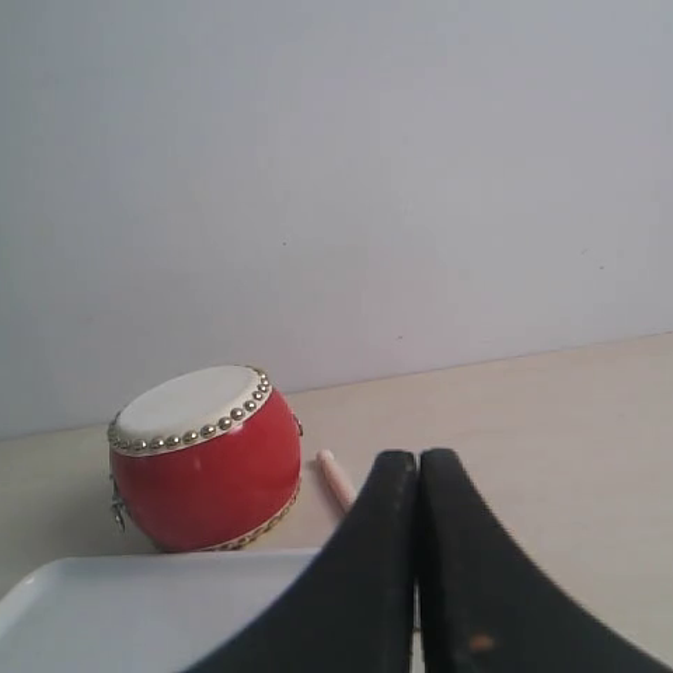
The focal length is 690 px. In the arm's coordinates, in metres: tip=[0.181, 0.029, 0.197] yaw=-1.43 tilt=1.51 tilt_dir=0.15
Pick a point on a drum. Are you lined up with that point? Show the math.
Drum: at (205, 457)
Going straight down, the gripper lands: below the picture
Offset right in the picture ≈ -0.188 m
Offset up in the picture ≈ 0.313 m
Picture right, in the arm's axes = (cos(yaw), sin(yaw)) = (cos(-1.43), sin(-1.43)) = (0.140, -0.990)
Picture up, in the arm's axes = (-sin(yaw), cos(yaw)) = (0.990, 0.140)
Move = offset right * picture right + offset up * picture up = -0.188 * (0.140, -0.990) + 0.313 * (0.990, 0.140) = (0.284, 0.230) m
Goal = tip + move = (0.181, 0.029) + (0.284, 0.230) = (0.465, 0.259) m
Length of the move = sqrt(0.284^2 + 0.230^2) = 0.365 m
Lined up (within 0.02 m)? 0.365 >= 0.02, so no
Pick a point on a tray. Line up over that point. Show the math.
Tray: at (121, 609)
Going straight down, the gripper lands: below the picture
Offset right in the picture ≈ -0.257 m
Offset up in the picture ≈ 0.258 m
Picture right, in the arm's axes = (cos(yaw), sin(yaw)) = (cos(-1.43), sin(-1.43)) = (0.140, -0.990)
Picture up, in the arm's axes = (-sin(yaw), cos(yaw)) = (0.990, 0.140)
Move = offset right * picture right + offset up * picture up = -0.257 * (0.140, -0.990) + 0.258 * (0.990, 0.140) = (0.219, 0.291) m
Goal = tip + move = (0.181, 0.029) + (0.219, 0.291) = (0.400, 0.320) m
Length of the move = sqrt(0.219^2 + 0.291^2) = 0.364 m
Lined up to begin with (within 0.02 m)? 0.364 >= 0.02, so no
